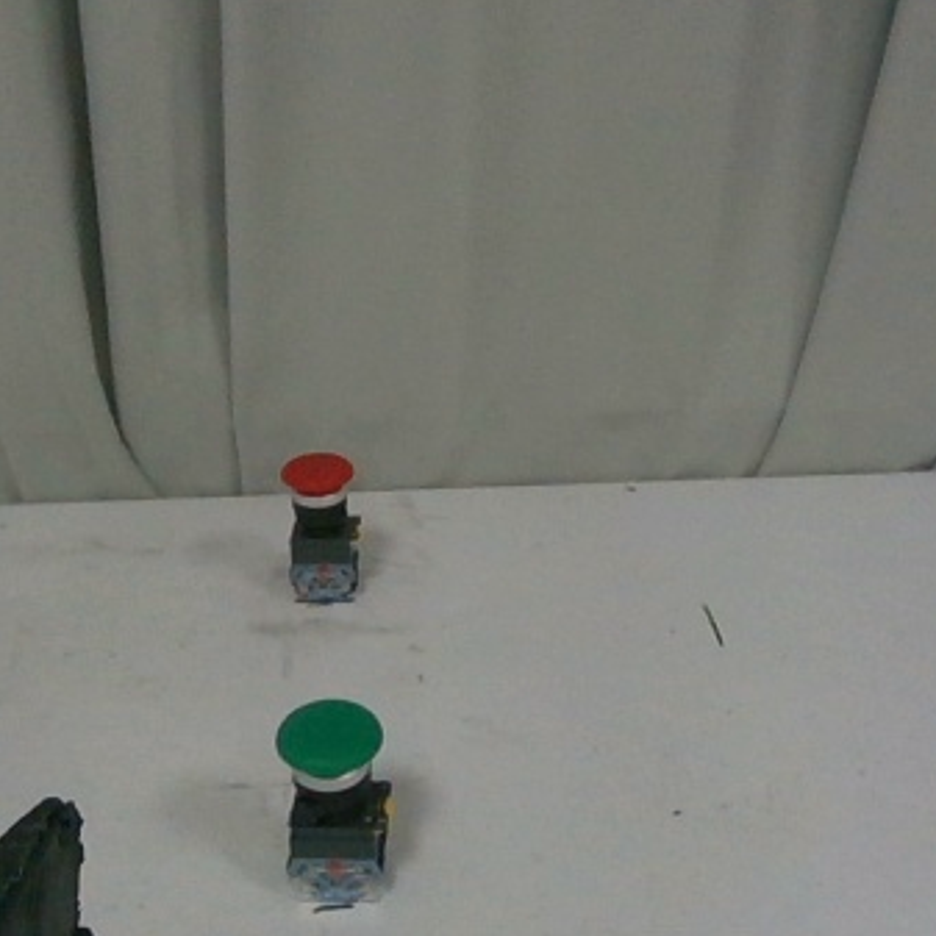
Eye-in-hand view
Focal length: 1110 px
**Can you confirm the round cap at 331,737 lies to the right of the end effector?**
no

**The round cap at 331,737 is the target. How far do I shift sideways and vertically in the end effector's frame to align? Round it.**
left by 3cm / down by 19cm

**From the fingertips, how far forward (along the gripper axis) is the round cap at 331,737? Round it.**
24cm

